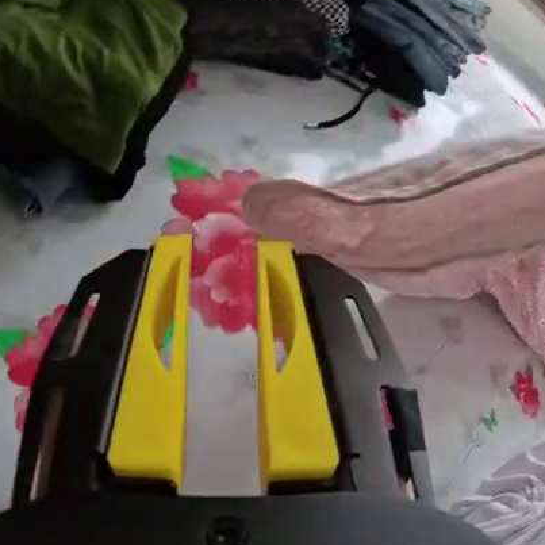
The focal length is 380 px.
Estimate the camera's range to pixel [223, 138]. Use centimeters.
Pixel [223, 138] appears at a camera distance of 41.1 centimeters.
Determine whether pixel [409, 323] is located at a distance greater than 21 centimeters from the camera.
Yes.
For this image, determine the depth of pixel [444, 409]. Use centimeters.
Pixel [444, 409] appears at a camera distance of 38.9 centimeters.
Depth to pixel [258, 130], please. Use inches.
Along the camera's viewing axis, pixel [258, 130] is 17.5 inches out.
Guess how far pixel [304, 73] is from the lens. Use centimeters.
From the viewpoint of this photo, pixel [304, 73] is 54.8 centimeters away.
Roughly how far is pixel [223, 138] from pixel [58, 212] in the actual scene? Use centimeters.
Taking depth into account, pixel [223, 138] and pixel [58, 212] are 20.5 centimeters apart.
